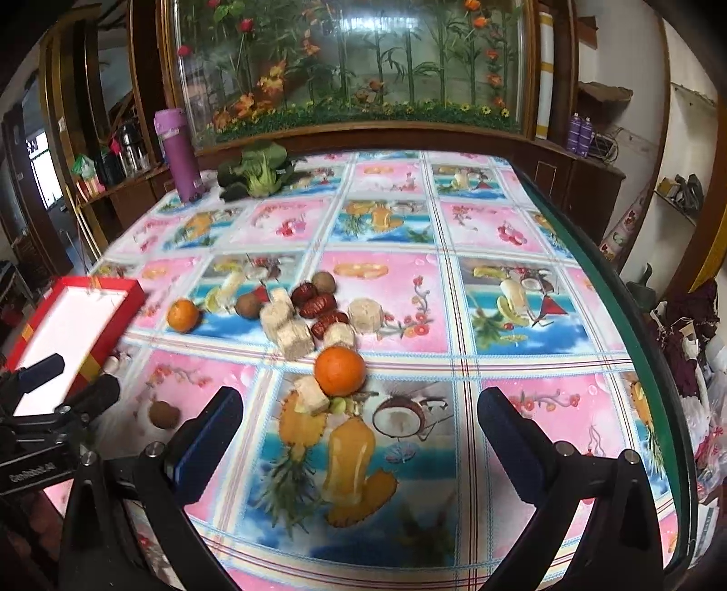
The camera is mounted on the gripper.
Reading across the image the way English is read, which one comes earlier, the purple bottle at x=170, y=122 or the orange at x=339, y=370?
=> The purple bottle
Counting pixel rows from the top of the image, which of the purple bottle at x=170, y=122 or the orange at x=339, y=370 has the lower row index?
=> The purple bottle
Suppose someone exchanges the positions of the purple bottle at x=170, y=122 and the orange at x=339, y=370; where would the orange at x=339, y=370 sit relative to the purple bottle at x=170, y=122 in the photo, left or right?
=> Left
